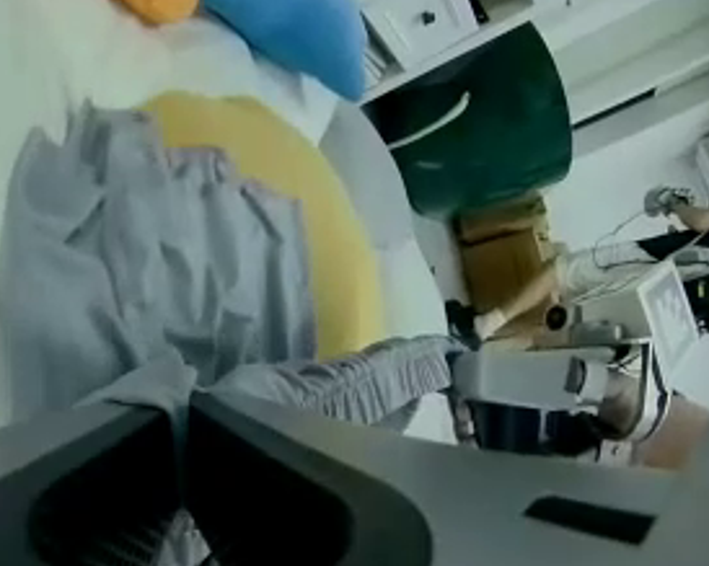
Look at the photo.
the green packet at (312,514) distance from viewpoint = No green packet in view
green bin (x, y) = (495,120)
